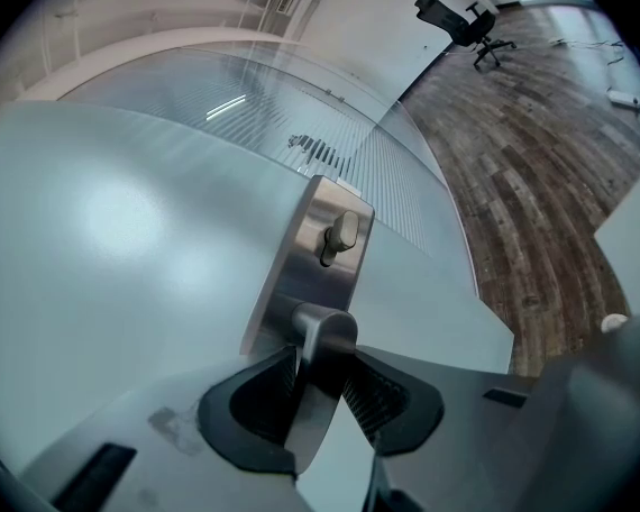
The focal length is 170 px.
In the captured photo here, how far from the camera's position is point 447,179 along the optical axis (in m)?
1.240

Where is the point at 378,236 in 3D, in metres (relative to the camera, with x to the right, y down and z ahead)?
(0.165, -0.056, 0.461)

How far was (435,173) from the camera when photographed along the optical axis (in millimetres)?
1160

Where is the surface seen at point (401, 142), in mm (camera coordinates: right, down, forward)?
(603, -845, 1067)

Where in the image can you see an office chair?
(463, 24)

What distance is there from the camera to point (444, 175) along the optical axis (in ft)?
4.238

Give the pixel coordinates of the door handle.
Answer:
(323, 331)

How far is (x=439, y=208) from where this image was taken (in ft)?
2.834

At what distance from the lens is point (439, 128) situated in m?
1.518

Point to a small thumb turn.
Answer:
(343, 234)

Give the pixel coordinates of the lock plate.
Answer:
(312, 257)

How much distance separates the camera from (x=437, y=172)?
48.22 inches

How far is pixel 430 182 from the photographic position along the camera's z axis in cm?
98.0

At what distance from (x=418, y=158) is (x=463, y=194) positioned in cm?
43.9

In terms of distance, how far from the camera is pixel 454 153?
123.2cm
